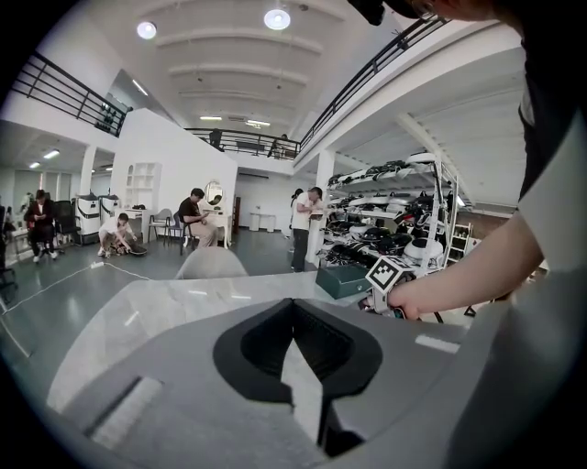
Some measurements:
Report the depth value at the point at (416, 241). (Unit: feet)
3.6
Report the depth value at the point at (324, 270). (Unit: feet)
1.9
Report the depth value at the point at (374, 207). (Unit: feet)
5.1
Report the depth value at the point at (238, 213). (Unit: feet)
15.8
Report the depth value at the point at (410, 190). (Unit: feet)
4.9
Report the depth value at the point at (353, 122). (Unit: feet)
5.5
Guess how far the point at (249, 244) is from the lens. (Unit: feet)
12.7
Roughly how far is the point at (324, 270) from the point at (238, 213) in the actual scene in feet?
15.8
